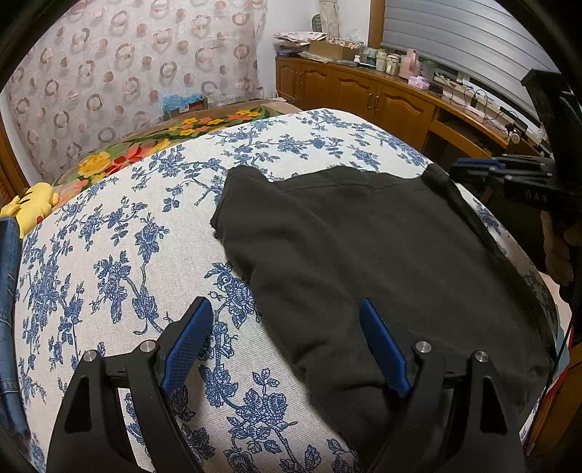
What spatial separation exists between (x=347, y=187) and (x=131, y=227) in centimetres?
17.2

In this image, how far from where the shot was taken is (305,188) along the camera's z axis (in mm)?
158

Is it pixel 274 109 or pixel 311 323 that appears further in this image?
pixel 274 109

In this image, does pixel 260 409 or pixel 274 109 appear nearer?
pixel 260 409

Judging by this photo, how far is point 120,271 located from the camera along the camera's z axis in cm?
12.6

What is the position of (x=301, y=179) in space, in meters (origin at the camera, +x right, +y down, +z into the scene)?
(0.012, -0.049, 0.166)

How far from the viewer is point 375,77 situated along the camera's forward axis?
93.9 centimetres

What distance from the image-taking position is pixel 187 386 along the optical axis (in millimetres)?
88

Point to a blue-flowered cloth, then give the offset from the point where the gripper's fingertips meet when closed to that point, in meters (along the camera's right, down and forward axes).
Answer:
(120, 254), offset (-0.122, -0.027, 0.004)

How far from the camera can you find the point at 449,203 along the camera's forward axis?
0.170 meters

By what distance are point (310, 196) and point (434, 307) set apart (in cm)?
11.0

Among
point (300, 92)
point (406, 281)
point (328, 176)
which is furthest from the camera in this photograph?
point (300, 92)

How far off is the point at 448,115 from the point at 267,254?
1.269 meters

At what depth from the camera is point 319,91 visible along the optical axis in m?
1.350

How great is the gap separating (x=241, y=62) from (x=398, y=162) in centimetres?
184.8

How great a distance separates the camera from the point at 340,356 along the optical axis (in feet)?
0.269

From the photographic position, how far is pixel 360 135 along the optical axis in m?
0.251

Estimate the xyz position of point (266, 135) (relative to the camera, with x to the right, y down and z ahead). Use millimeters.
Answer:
(-22, -127, 239)
